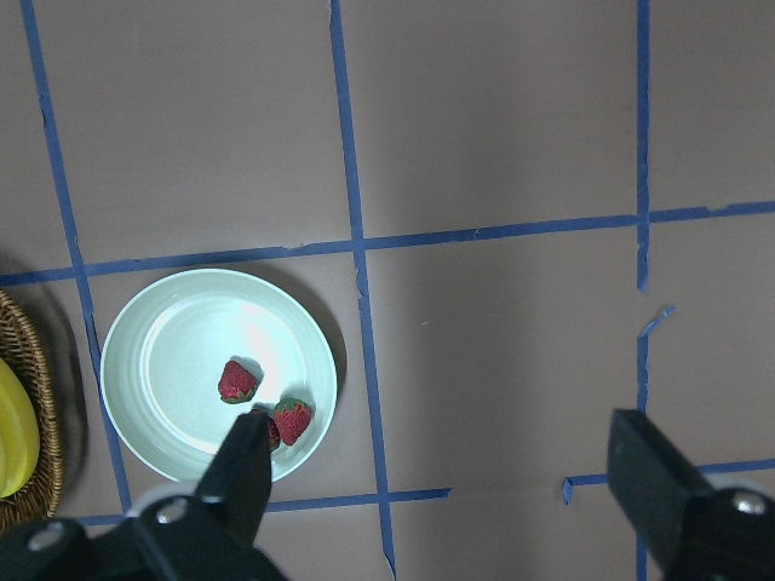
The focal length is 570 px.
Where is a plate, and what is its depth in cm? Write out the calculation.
Position in the image: (168, 363)
Endpoints: (101, 375), (337, 375)
Apparent span = 337 - 101 = 236 px
Actual span ≈ 19.8 cm
Distance = focal length × actual span / apparent span = 570 × 19.8 / 236 = 47.8 cm
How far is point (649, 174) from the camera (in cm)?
46.5
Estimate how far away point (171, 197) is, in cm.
46.7
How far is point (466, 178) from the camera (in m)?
0.47
